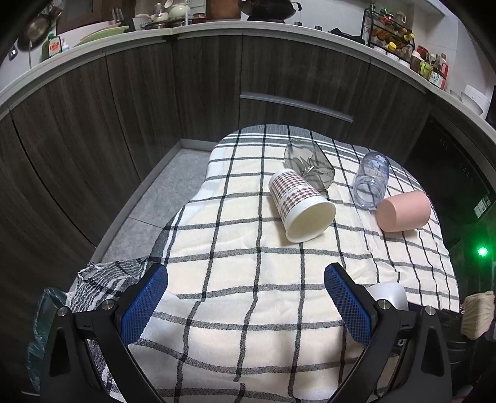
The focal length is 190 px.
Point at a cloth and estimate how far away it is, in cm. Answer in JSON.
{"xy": [247, 323], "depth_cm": 18.5}
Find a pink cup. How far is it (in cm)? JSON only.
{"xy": [403, 211], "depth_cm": 23.8}
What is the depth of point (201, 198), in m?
0.303
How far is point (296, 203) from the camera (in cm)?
22.4
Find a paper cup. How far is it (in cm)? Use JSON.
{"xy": [305, 213], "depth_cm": 21.7}
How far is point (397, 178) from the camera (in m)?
0.388
